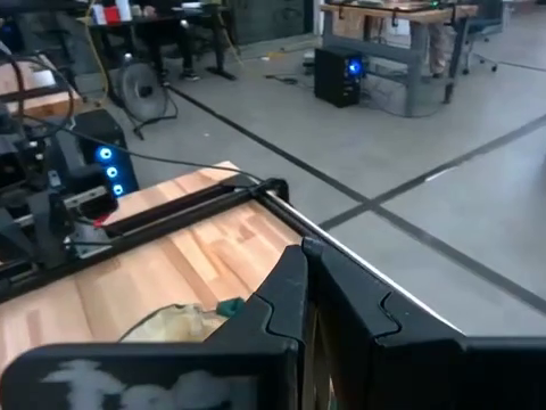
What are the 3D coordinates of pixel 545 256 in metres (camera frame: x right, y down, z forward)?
(1.320, 0.251, 1.751)

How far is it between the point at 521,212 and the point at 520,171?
50.5cm

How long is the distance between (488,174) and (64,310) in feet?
8.348

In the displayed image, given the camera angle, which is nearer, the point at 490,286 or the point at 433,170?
the point at 490,286

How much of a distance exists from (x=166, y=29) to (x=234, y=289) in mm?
4276

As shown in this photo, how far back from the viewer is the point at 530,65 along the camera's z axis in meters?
4.252

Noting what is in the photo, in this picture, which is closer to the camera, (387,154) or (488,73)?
(387,154)

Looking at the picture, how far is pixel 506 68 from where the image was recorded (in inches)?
168.58

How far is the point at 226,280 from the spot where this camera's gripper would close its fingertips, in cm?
48.1

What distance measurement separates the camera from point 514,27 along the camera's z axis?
220.01 inches

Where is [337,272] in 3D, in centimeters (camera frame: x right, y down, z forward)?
(1.5, 1.6, 8.6)

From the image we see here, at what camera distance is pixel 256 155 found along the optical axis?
2.795m

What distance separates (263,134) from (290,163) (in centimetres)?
54.9

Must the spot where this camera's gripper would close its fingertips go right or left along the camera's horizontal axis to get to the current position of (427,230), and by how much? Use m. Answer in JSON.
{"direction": "right", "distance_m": 0.809}

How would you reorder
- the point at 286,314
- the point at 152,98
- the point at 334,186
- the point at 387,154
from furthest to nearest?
the point at 152,98 > the point at 387,154 > the point at 334,186 > the point at 286,314

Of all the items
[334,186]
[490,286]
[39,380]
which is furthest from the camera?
[334,186]

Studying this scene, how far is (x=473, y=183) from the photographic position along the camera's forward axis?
231.8 cm

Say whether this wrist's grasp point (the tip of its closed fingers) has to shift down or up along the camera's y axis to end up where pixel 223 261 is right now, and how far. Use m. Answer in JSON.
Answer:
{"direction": "down", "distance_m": 0.074}

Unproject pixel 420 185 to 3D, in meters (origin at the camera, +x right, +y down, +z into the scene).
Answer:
(0.938, -0.127, 2.336)

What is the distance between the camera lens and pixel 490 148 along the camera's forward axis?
268.3cm

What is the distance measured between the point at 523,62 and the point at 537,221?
3375mm

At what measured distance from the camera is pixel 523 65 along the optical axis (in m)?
4.285

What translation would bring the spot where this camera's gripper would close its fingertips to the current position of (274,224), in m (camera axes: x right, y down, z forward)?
(-0.010, 0.019, 0.576)

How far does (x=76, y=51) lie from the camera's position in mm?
4240

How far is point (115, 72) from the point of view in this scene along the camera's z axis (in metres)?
3.662

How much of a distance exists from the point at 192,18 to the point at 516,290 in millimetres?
4250
